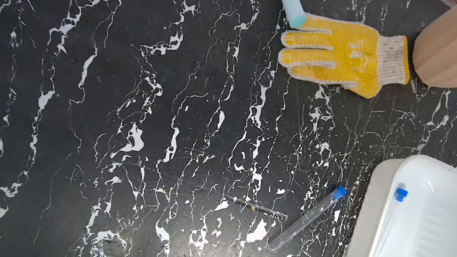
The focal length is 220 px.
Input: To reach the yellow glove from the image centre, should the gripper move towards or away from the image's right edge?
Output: towards
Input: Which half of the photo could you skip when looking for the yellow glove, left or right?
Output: left
